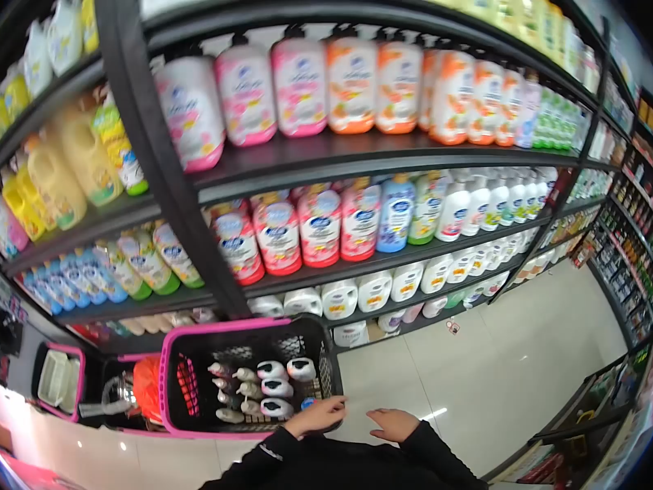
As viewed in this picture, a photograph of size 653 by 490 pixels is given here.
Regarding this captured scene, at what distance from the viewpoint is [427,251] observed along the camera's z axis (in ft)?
2.515

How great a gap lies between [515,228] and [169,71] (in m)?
1.193

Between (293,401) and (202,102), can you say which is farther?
(293,401)

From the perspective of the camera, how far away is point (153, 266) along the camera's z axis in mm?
533

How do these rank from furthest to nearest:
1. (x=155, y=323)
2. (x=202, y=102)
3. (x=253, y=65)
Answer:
(x=155, y=323) > (x=253, y=65) > (x=202, y=102)

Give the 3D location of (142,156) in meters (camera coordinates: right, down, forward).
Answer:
(-0.295, -0.146, 0.308)

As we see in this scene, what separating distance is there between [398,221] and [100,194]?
716mm

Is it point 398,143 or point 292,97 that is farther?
point 398,143

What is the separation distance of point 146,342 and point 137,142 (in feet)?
3.397

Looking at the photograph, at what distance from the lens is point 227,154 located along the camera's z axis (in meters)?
0.492

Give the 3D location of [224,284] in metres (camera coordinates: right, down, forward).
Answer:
(-0.267, 0.102, 0.615)

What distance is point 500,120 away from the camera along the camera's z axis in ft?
1.492

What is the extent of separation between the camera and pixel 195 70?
298 mm

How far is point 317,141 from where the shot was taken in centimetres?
52.4

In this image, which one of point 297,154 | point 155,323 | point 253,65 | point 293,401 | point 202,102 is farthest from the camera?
point 293,401

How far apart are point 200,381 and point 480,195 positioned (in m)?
1.149

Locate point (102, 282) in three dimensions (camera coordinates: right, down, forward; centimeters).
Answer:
(-65.0, 10.8, 50.7)

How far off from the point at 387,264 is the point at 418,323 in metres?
0.735

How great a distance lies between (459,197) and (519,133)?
274 millimetres

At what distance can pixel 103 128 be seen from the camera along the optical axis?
0.266 m

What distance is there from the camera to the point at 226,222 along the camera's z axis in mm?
490

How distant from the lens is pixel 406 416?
0.384m

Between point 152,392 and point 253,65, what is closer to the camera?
point 253,65
